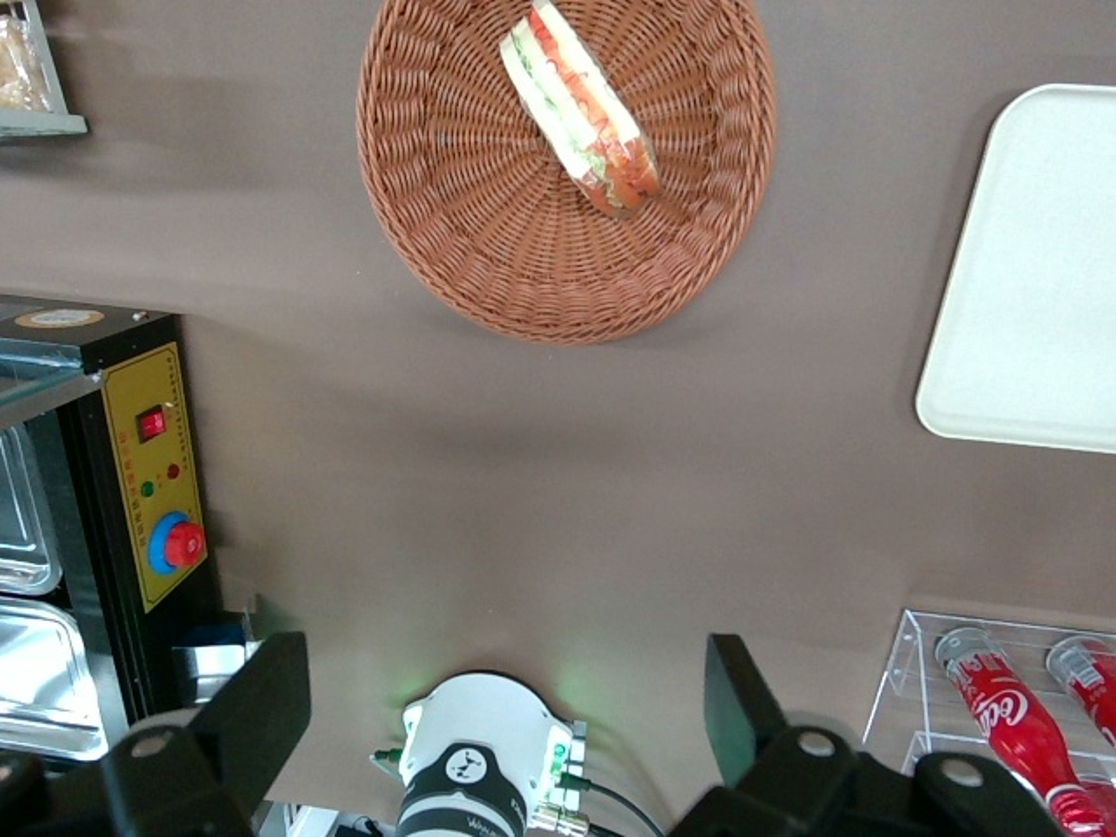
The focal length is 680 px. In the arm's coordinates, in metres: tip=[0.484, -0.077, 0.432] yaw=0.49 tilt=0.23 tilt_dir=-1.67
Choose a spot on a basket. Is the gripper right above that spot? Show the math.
Basket: at (454, 208)
Where the gripper would land: (607, 322)
Error right in the image ~ -0.125 m
Error up in the image ~ 0.084 m
Image right, in the arm's axes = (cos(yaw), sin(yaw)) = (cos(0.49), sin(0.49)) = (0.882, 0.471)
Image up, in the arm's axes = (-sin(yaw), cos(yaw)) = (-0.471, 0.882)
Move = error right * image right + error up * image up = -0.125 * (0.882, 0.471) + 0.084 * (-0.471, 0.882) = (-0.150, 0.015) m
New position = tip + move = (0.484, -0.077) + (-0.150, 0.015) = (0.334, -0.062) m
Distance to move = sqrt((-0.150)**2 + 0.015**2) = 0.151 m
Lined up (within 0.02 m)? 0.151 >= 0.02, so no
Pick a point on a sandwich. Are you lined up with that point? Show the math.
Sandwich: at (579, 105)
Where the gripper would land: (607, 322)
Error right in the image ~ -0.015 m
Error up in the image ~ 0.148 m
Image right, in the arm's axes = (cos(yaw), sin(yaw)) = (cos(0.49), sin(0.49)) = (0.882, 0.471)
Image up, in the arm's axes = (-sin(yaw), cos(yaw)) = (-0.471, 0.882)
Move = error right * image right + error up * image up = -0.015 * (0.882, 0.471) + 0.148 * (-0.471, 0.882) = (-0.083, 0.123) m
New position = tip + move = (0.484, -0.077) + (-0.083, 0.123) = (0.401, 0.046) m
Distance to move = sqrt((-0.083)**2 + 0.123**2) = 0.148 m
Lined up (within 0.02 m)? 0.148 >= 0.02, so no
